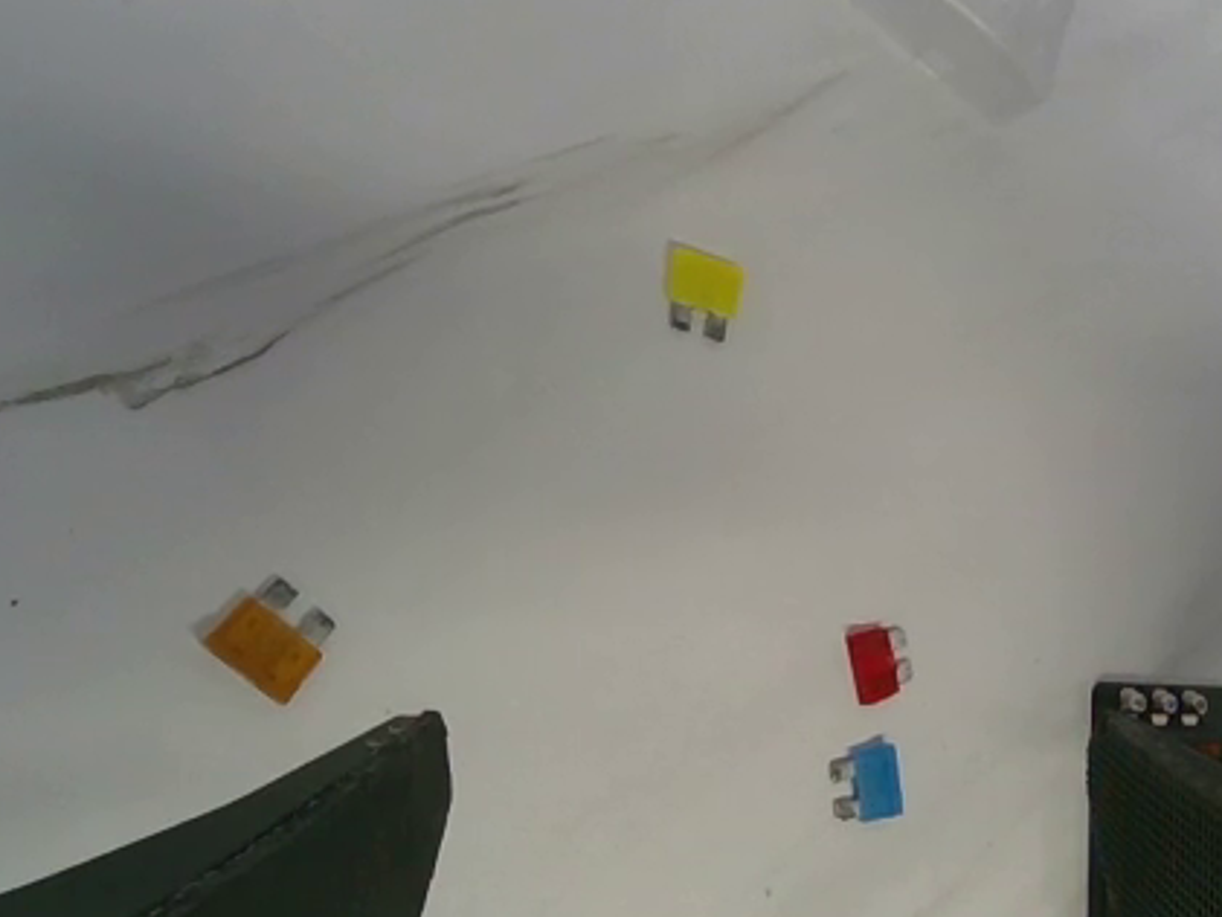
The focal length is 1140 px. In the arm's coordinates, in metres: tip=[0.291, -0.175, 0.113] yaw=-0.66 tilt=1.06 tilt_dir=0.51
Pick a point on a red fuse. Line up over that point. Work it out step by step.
Red fuse: at (878, 645)
Spot straight below the gripper: (446, 702)
Error right in the image ≈ 0.113 m
Error up in the image ≈ 0.012 m
Image right, in the arm's axes = (cos(yaw), sin(yaw)) = (cos(-0.66), sin(-0.66)) = (0.790, -0.613)
Image up, in the arm's axes = (-sin(yaw), cos(yaw)) = (0.613, 0.790)
Move = error right × image right + error up × image up = 0.113 × (0.790, -0.613) + 0.012 × (0.613, 0.790) = (0.097, -0.060) m
Target = tip + move = (0.291, -0.175) + (0.097, -0.060) = (0.388, -0.235) m
Length of the move = √(0.097² + (-0.060)²) = 0.114 m
Already lined up (within 0.02 m)? 0.114 ≥ 0.02, so no
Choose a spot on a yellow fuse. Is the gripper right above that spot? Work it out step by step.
Yellow fuse: at (703, 282)
Spot straight below the gripper: (446, 702)
Error right in the image ≈ 0.061 m
Error up in the image ≈ 0.101 m
Image right, in the arm's axes = (cos(yaw), sin(yaw)) = (cos(-0.66), sin(-0.66)) = (0.790, -0.613)
Image up, in the arm's axes = (-sin(yaw), cos(yaw)) = (0.613, 0.790)
Move = error right × image right + error up × image up = 0.061 × (0.790, -0.613) + 0.101 × (0.613, 0.790) = (0.110, 0.042) m
Target = tip + move = (0.291, -0.175) + (0.110, 0.042) = (0.401, -0.133) m
Length of the move = √(0.110² + 0.042²) = 0.118 m
Lined up (within 0.02 m)? 0.118 ≥ 0.02, so no
